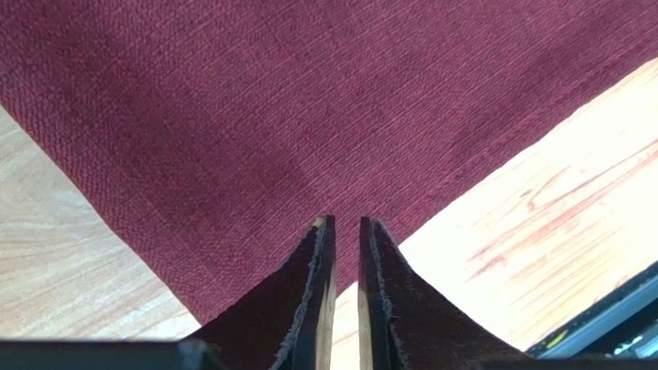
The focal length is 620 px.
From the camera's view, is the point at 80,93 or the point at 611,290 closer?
the point at 80,93

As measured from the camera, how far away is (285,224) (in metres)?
0.179

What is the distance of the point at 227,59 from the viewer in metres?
0.153

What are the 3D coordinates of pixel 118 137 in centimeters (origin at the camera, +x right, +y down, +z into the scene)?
(-5.2, -1.2, 15.2)

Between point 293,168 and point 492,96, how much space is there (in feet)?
0.216

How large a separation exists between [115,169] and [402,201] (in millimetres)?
85

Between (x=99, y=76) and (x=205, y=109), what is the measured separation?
2.6cm

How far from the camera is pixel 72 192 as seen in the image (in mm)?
158

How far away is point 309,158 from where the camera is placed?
0.173m

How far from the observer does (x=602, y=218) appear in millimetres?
244

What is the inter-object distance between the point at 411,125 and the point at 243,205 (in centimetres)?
5.4

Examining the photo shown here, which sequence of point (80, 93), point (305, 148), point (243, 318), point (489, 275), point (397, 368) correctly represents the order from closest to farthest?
point (397, 368) < point (243, 318) < point (80, 93) < point (305, 148) < point (489, 275)

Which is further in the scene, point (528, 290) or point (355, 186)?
point (528, 290)

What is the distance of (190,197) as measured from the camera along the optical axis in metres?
0.165

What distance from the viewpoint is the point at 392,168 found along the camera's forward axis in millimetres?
183

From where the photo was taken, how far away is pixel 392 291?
0.324 ft

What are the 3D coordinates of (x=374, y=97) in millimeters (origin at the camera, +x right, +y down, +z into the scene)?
(13, -25, 172)

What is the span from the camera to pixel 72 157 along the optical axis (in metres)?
0.151

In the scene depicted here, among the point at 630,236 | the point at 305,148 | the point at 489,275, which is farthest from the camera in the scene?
the point at 630,236

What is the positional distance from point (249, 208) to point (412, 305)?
3.47 inches

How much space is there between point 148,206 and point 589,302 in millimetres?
197

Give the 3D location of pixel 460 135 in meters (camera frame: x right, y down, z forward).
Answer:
(0.041, -0.015, 0.188)

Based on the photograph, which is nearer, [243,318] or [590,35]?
[243,318]
